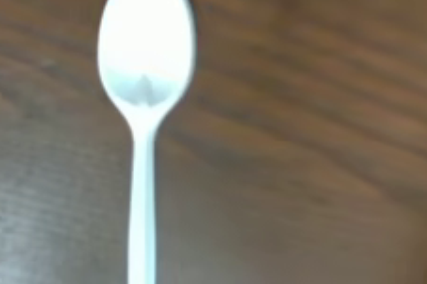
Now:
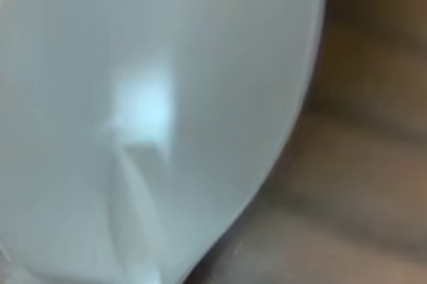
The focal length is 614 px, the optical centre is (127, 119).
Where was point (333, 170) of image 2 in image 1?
[204, 84]
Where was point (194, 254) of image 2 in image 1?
[162, 116]
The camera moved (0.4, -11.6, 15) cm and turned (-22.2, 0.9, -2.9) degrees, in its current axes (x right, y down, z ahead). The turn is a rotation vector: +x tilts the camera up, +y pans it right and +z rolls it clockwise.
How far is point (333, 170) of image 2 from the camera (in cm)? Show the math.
Same point in image 1: (204, 84)
Lens distortion: small
Without the rotation = (204, 84) rotated by (22.2, -0.9, 2.9) degrees = (210, -169)
Shift in y = -169 - 170 = -339 px
Pixels from centre = -169 - 119 = -288 px
Depth = (focal length × move down - pixels from centre × move ahead) / shift = (614 × (-11.6) - (-288) × 15) / (-339) = (-7122.4 - (-4320)) / (-339) = -2802.4 / (-339) = 8.3 cm
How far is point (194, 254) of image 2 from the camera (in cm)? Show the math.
Same point in image 1: (162, 116)
Lens distortion: small
Without the rotation = (162, 116) rotated by (22.2, -0.9, 2.9) degrees = (161, -133)
Shift in y = -133 - 254 = -387 px
Pixels from centre = -133 - 119 = -252 px
Depth = (focal length × move down - pixels from centre × move ahead) / shift = (614 × (-11.6) - (-252) × 15) / (-387) = (-7122.4 - (-3780)) / (-387) = -3342.4 / (-387) = 8.6 cm
